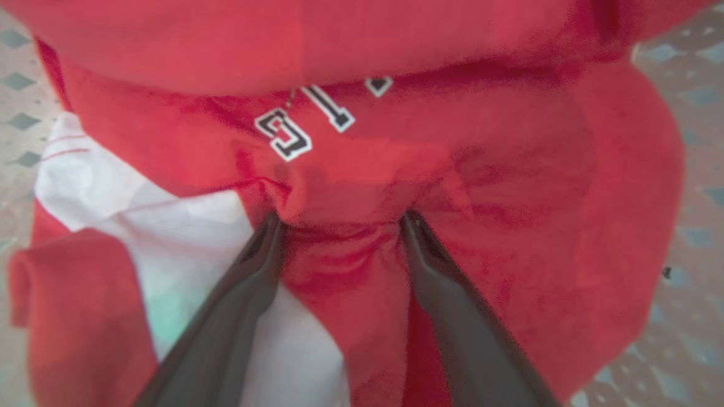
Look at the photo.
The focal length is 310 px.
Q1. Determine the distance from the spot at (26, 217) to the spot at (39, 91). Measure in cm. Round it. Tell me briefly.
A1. 5 centimetres

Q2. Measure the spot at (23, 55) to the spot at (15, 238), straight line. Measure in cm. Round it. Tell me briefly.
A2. Around 7 centimetres.

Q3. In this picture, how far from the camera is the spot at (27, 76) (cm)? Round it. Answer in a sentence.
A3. I'd estimate 10 centimetres.

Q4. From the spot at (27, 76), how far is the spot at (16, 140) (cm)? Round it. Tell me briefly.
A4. Around 2 centimetres.

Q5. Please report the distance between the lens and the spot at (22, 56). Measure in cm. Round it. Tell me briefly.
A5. Roughly 9 centimetres from the viewpoint.

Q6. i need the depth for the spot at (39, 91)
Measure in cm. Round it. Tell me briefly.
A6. 10 centimetres, roughly.

